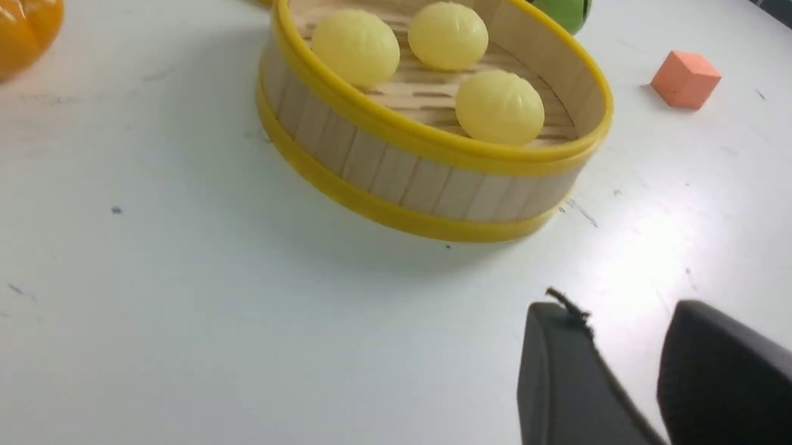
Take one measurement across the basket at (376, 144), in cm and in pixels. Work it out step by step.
Real size ≈ 19.5 cm
Edge pixels: (269, 36), (585, 162)
Size in the image = √((585 − 269)² + (162 − 36)²) = 340 px
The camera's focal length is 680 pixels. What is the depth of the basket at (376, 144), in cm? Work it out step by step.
Distance from the camera = focal length × real size ÷ size in the image = 680 × 19.5 ÷ 340 = 39.0 cm
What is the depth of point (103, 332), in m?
0.288
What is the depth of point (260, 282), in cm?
33.1
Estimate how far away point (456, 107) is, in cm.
41.6
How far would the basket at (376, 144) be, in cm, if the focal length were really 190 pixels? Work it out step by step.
Distance from the camera = focal length × real size ÷ size in the image = 190 × 19.5 ÷ 340 = 10.9 cm
